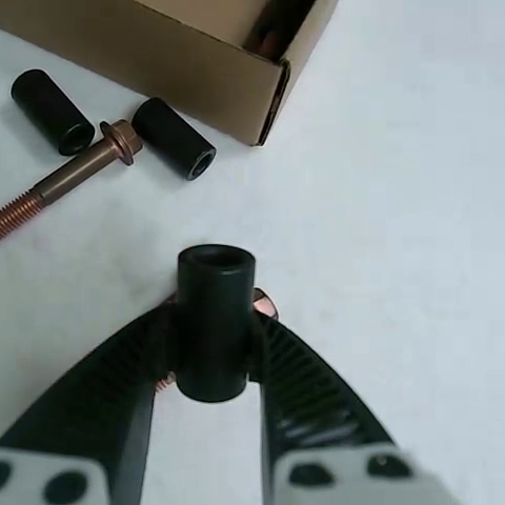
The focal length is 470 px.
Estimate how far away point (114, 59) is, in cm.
20.1
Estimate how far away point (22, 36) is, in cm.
21.3
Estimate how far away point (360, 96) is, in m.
0.227
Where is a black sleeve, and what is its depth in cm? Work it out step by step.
Position in the image: (215, 321)
Endpoints: (214, 402), (216, 244)
Size in pixels = sqrt((216 - 214)^2 + (402 - 244)^2) = 158 px
Actual size ≈ 4.5 cm
Depth = focal length * actual size / size in pixels = 470 * 4.5 / 158 = 13.4 cm
